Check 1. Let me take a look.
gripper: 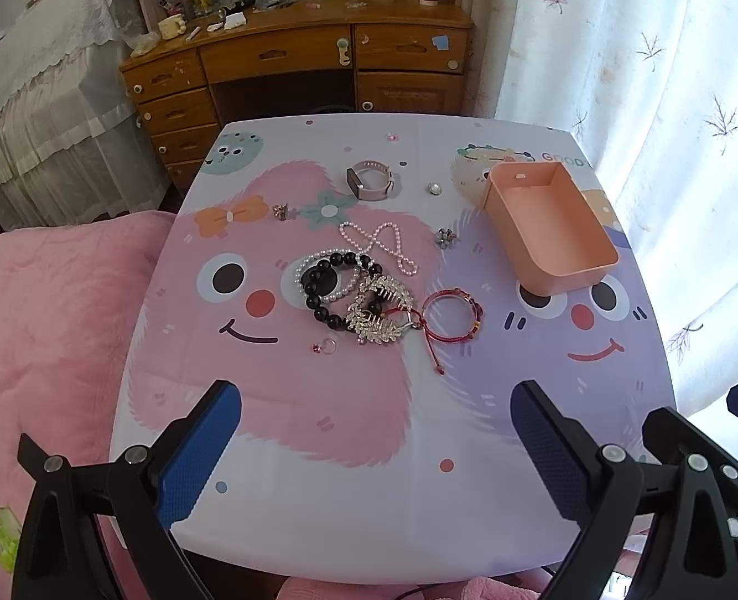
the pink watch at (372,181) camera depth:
17.7 inches
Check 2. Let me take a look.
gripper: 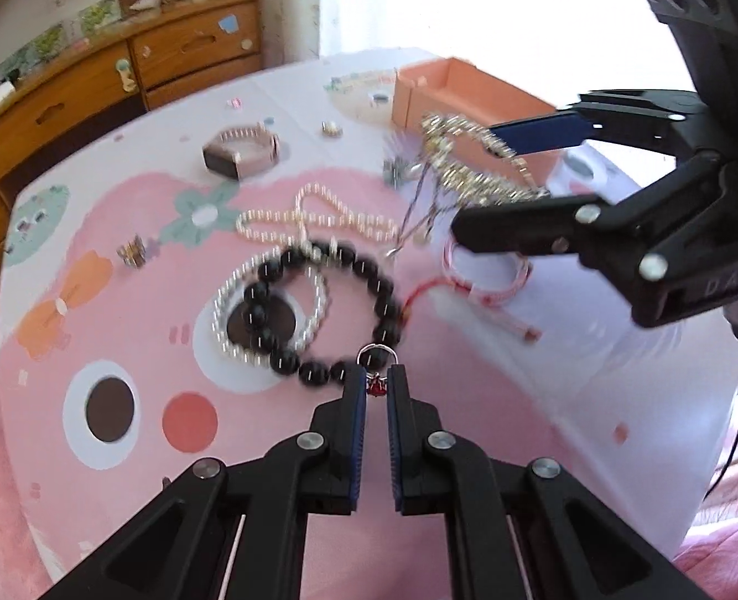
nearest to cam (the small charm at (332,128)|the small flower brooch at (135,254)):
the small flower brooch
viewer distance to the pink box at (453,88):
14.0 inches
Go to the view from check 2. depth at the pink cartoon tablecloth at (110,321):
7.1 inches
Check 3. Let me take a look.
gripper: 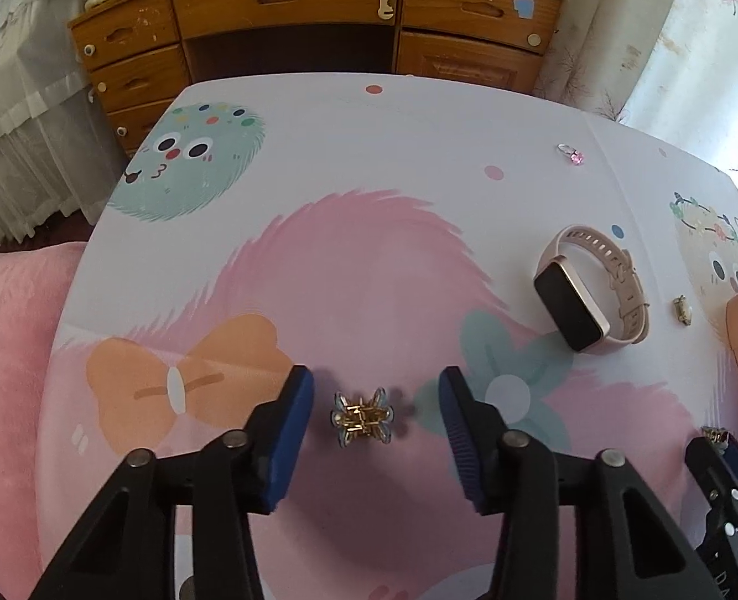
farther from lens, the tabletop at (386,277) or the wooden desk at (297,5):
the wooden desk
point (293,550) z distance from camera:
4.0 inches
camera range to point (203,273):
5.9 inches
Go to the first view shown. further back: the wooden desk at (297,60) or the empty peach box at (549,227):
the wooden desk
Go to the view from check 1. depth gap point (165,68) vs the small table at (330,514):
20.6 inches
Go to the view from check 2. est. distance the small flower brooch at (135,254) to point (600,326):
13.1 inches
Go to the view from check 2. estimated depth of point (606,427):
6.4 inches
